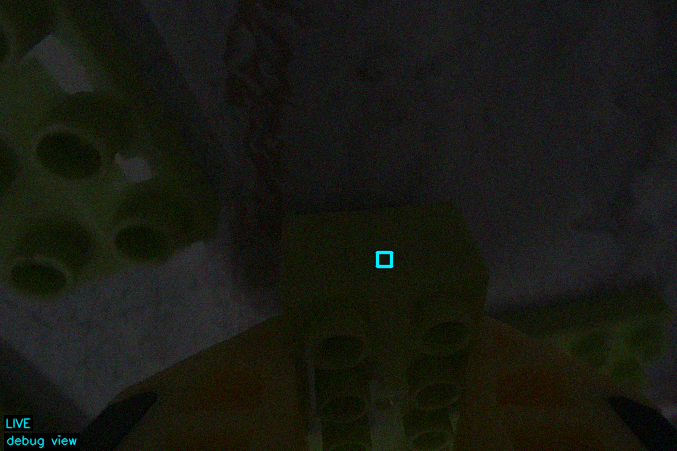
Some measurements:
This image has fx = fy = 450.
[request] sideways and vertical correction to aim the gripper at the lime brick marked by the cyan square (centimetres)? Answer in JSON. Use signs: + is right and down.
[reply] {"right_cm": 0.1, "down_cm": -2.9}
